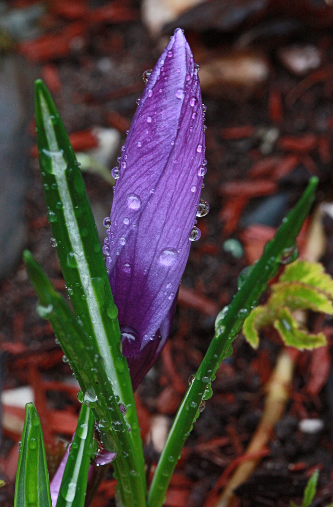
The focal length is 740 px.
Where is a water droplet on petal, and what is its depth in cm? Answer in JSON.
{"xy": [130, 341], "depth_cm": 9.4}
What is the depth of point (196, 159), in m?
0.09
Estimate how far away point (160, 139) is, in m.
0.09
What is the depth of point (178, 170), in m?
0.09
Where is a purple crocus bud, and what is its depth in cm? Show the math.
Location: (156, 205)
Edge pixels: (134, 385), (179, 31)
Span in the image = √((179 - 134)² + (385 - 31)²) = 357 px
True span ≈ 4.3 cm
Depth = focal length · true span / span in the image = 740 · 4.3 / 357 = 8.9 cm
